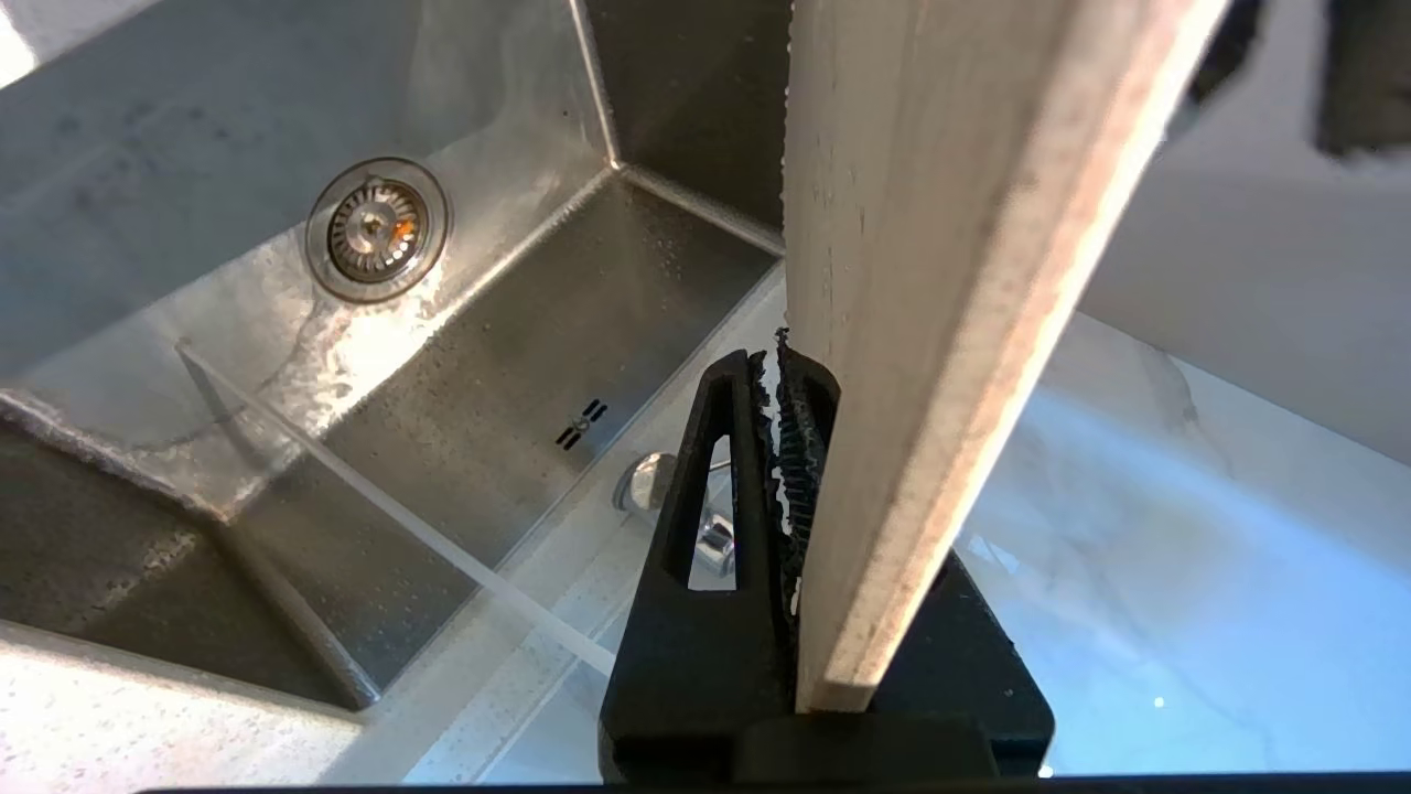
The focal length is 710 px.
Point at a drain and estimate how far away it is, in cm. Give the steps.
Pixel: (375, 229)
Opposite edges: (322, 284), (430, 176)
Apparent size = sqrt((430 - 322)**2 + (284 - 176)**2) = 153 px
Real size ~ 11.6 cm
Distance from the camera = focal length * real size / apparent size = 710 * 11.6 / 153 = 53.8 cm
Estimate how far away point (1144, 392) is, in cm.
66.6
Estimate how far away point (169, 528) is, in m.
0.479
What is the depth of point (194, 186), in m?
0.424
